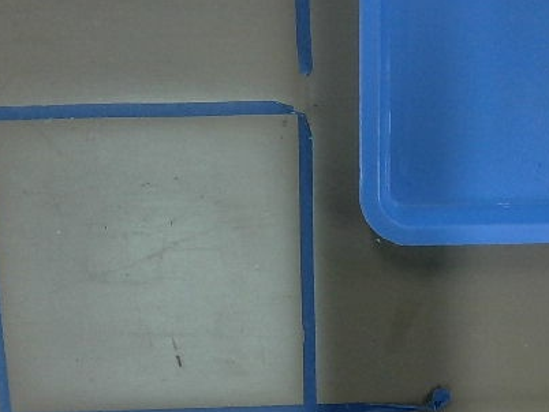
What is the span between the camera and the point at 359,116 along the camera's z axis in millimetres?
431

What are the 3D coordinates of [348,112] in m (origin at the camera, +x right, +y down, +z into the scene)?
(0.055, -0.069, 0.463)

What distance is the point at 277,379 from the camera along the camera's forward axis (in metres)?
0.505

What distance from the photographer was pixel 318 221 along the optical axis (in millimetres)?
479

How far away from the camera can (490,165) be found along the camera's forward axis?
0.463m

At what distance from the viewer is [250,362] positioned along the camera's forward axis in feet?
1.650

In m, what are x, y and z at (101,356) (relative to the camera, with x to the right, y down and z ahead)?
(-0.135, 0.118, 0.507)

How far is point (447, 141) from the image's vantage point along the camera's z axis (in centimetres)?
46.1

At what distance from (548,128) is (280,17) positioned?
0.214 m

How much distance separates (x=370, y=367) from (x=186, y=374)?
0.146 metres

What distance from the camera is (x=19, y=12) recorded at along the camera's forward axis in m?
0.462

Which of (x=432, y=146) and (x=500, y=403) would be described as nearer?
(x=432, y=146)

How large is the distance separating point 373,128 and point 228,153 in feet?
0.364

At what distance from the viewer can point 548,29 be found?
0.443 meters

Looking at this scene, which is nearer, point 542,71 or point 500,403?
point 542,71

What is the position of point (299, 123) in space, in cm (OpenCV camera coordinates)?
(1.9, -6.1, 46.7)

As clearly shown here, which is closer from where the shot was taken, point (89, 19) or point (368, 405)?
point (89, 19)

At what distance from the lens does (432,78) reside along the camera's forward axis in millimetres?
453

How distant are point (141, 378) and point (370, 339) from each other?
0.184 meters

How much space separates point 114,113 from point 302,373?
246 mm

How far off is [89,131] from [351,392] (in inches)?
11.23
